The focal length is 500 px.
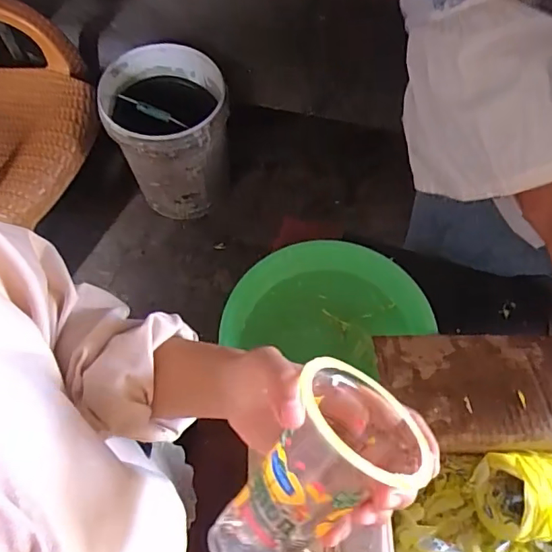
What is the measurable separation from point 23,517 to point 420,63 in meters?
0.435

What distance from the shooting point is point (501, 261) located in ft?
2.100

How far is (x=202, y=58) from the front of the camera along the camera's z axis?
127.6 cm

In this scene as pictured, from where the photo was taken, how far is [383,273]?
1.942ft

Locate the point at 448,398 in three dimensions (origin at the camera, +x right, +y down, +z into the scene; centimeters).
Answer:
(16.5, 11.8, 47.3)

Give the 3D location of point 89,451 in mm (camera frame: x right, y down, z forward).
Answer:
(-107, 101, 287)

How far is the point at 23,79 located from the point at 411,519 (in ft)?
4.425

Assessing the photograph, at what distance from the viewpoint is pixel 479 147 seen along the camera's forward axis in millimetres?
412

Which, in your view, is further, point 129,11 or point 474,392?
point 129,11

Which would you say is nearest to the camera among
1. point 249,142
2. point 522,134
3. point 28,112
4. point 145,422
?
point 145,422

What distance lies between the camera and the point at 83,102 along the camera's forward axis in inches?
49.73

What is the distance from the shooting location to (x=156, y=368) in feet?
1.059

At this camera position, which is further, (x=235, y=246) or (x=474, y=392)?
(x=235, y=246)

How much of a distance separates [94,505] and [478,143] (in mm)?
380

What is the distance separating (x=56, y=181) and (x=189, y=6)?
0.582m

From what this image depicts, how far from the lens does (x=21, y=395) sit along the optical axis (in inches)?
10.15

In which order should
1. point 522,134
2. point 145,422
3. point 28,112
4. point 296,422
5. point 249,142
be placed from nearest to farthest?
1. point 296,422
2. point 145,422
3. point 522,134
4. point 28,112
5. point 249,142

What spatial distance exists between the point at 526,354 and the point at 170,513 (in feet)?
1.240

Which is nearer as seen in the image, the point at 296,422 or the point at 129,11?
the point at 296,422

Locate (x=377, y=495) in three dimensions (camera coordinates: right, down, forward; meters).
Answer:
(0.046, 0.098, 0.220)

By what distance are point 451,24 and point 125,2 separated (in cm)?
136.1

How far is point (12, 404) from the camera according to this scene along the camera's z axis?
9.75 inches

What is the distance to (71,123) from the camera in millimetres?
1231
